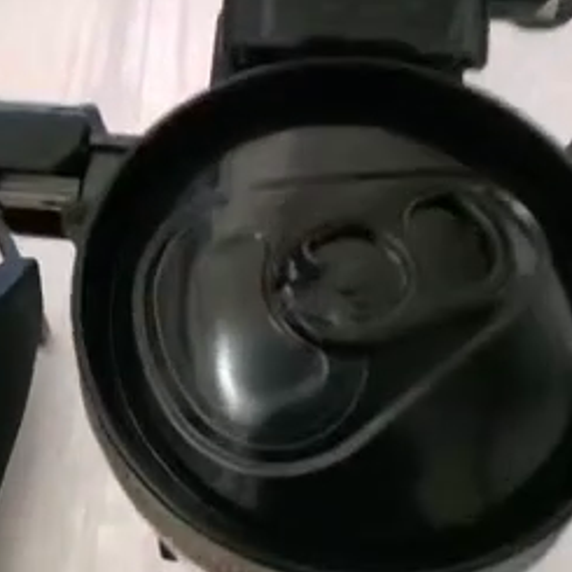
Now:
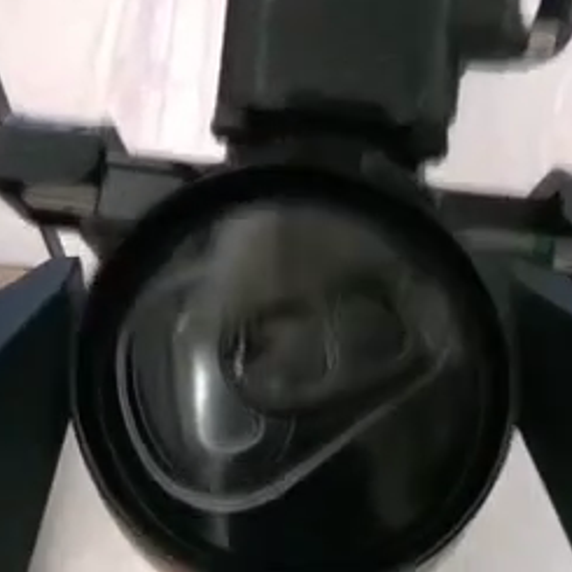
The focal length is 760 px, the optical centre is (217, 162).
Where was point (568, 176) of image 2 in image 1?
moved
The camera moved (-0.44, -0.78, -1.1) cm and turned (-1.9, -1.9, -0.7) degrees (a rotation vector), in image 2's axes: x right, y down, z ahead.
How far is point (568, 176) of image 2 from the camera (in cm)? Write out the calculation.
Match in image 1: it moved, so can't triangulate
Depth ≈ 18.7 cm
